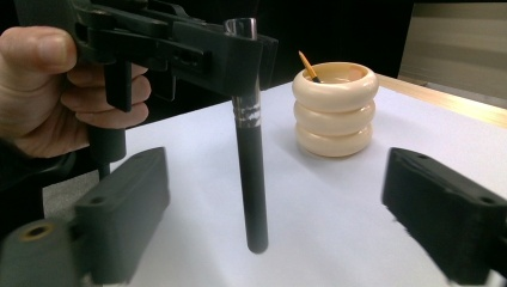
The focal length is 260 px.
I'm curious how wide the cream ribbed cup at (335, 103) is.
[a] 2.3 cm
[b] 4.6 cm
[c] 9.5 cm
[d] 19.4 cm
c
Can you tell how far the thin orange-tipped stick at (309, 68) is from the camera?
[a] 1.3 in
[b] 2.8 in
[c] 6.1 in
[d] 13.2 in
d
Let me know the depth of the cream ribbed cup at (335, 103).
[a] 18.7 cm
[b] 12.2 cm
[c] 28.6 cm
c
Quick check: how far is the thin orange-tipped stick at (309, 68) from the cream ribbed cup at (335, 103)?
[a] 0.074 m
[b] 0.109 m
a
